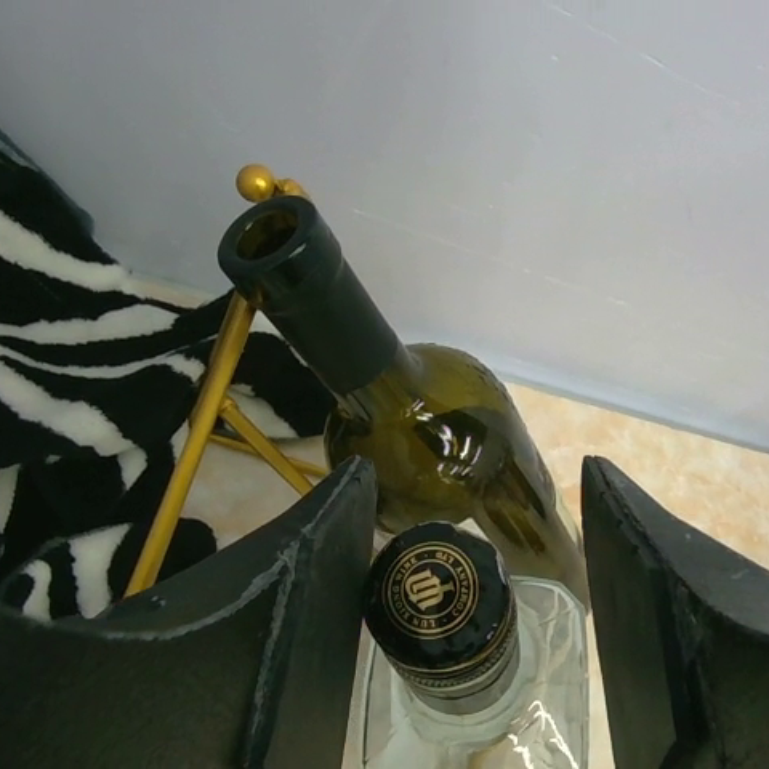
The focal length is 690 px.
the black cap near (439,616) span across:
2.4 cm
